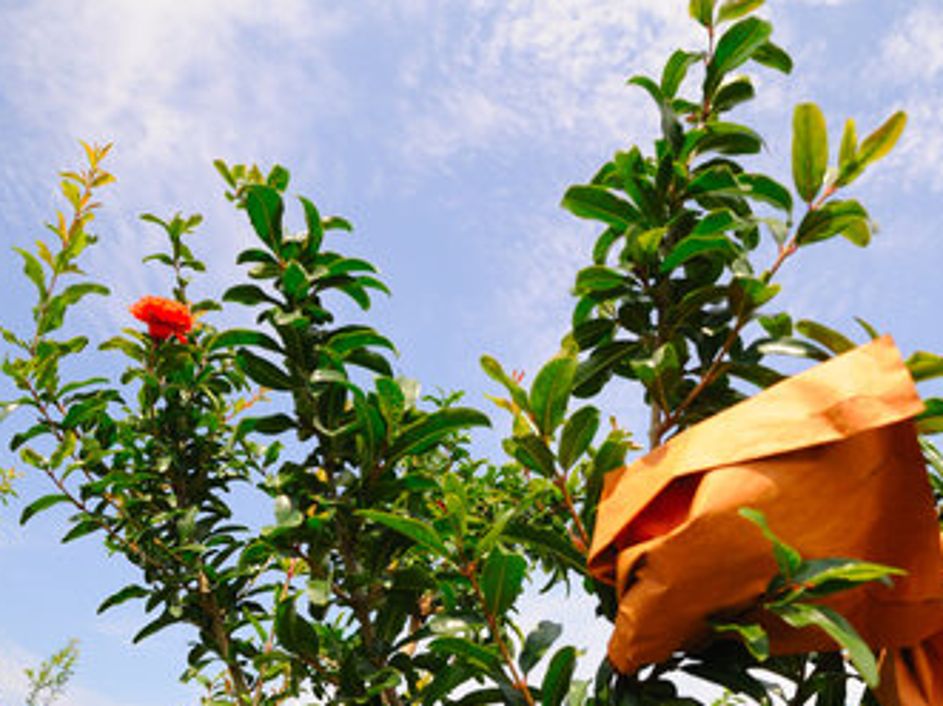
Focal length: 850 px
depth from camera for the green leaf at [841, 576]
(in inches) 15.9
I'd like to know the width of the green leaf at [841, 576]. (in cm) 1.5
